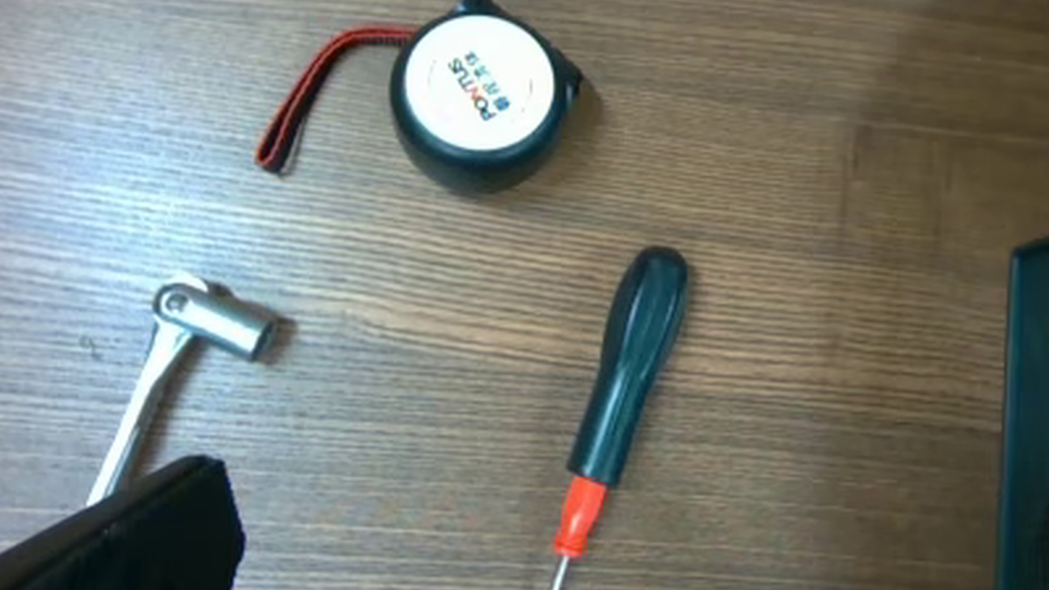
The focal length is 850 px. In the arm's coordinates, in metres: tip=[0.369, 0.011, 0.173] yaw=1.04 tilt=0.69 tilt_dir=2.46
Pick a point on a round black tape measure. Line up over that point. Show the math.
Round black tape measure: at (483, 85)
Going straight down, the gripper lands at: (573, 429)
Offset right in the picture ≈ -0.031 m
Offset up in the picture ≈ 0.101 m
Picture right, in the arm's axes = (cos(yaw), sin(yaw)) = (cos(1.04), sin(1.04)) = (0.506, 0.862)
Picture up, in the arm's axes = (-sin(yaw), cos(yaw)) = (-0.862, 0.506)
Move = offset right · picture right + offset up · picture up = -0.031 · (0.506, 0.862) + 0.101 · (-0.862, 0.506) = (-0.103, 0.024) m
Goal = tip + move = (0.369, 0.011) + (-0.103, 0.024) = (0.266, 0.035) m
Distance to move = √((-0.103)² + 0.024²) = 0.106 m
Lined up already (within 0.02 m)? 0.106 ≥ 0.02, so no
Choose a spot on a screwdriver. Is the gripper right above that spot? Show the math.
Screwdriver: at (649, 308)
Going straight down, the gripper lands at: (573, 429)
Offset right in the picture ≈ 0.022 m
Offset up in the picture ≈ 0.037 m
Picture right, in the arm's axes = (cos(yaw), sin(yaw)) = (cos(1.04), sin(1.04)) = (0.506, 0.862)
Picture up, in the arm's axes = (-sin(yaw), cos(yaw)) = (-0.862, 0.506)
Move = offset right · picture right + offset up · picture up = 0.022 · (0.506, 0.862) + 0.037 · (-0.862, 0.506) = (-0.021, 0.038) m
Goal = tip + move = (0.369, 0.011) + (-0.021, 0.038) = (0.348, 0.049) m
Distance to move = √((-0.021)² + 0.038²) = 0.043 m
Lined up (within 0.02 m)? 0.043 ≥ 0.02, so no
